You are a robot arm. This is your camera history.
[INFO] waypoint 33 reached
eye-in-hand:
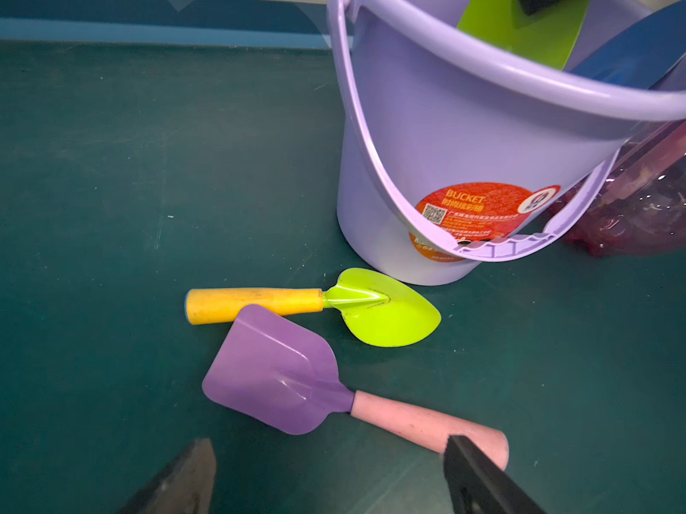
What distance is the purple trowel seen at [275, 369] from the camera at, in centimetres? Looks like 19.6 cm.
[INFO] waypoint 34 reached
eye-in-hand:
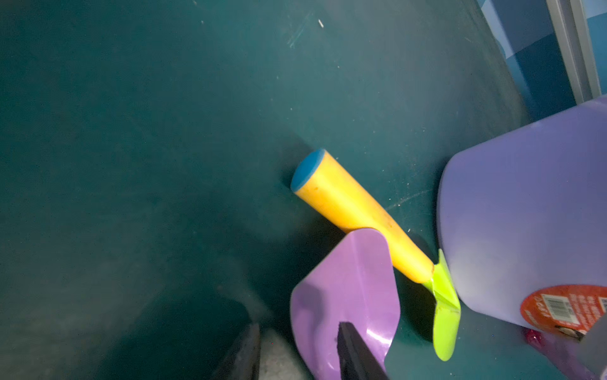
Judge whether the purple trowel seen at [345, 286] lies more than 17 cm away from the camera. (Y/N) N
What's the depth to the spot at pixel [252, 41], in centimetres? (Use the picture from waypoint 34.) Somewhere near 10.6 cm.
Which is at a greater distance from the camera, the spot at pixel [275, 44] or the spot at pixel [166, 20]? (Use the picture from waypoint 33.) Probably the spot at pixel [275, 44].
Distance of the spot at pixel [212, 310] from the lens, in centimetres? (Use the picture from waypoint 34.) I'd estimate 8.6 cm.
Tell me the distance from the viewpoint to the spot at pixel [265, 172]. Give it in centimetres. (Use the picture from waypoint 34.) The depth is 10.3 cm.
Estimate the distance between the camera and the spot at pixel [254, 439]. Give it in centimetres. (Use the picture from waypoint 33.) Roughly 17.8 cm from the viewpoint.
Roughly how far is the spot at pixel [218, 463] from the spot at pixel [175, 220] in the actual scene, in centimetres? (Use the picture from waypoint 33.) About 19.1 cm.
